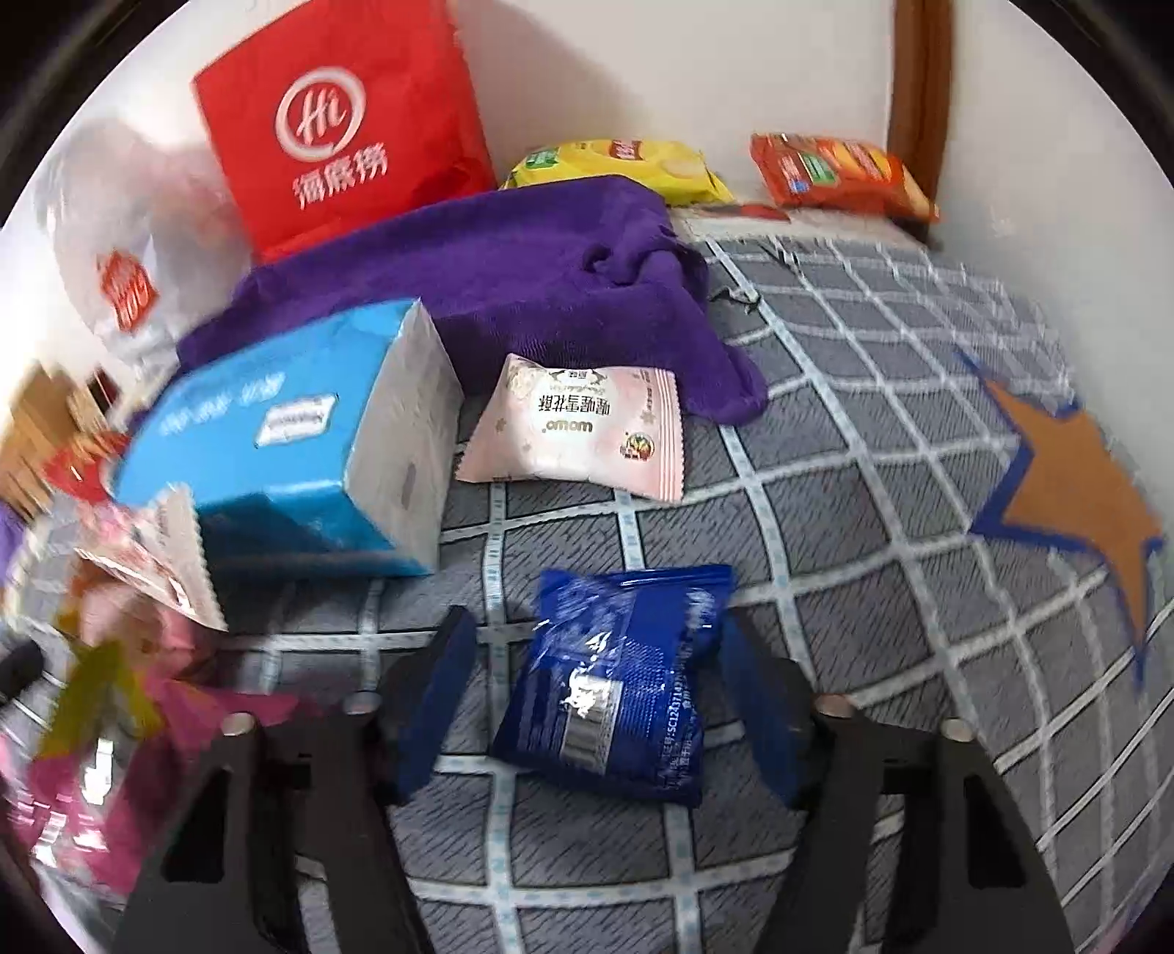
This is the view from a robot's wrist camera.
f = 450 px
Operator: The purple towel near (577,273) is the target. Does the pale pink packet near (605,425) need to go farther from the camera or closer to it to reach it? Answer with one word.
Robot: farther
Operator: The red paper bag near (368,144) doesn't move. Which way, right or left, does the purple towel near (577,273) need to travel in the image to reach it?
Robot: left
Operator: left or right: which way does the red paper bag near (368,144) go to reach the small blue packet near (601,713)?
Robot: right
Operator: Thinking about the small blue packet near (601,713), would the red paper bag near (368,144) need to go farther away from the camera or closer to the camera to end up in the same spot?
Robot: closer
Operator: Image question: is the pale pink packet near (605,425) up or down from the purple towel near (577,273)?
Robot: down
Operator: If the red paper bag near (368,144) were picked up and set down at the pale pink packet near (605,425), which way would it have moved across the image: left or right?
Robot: right
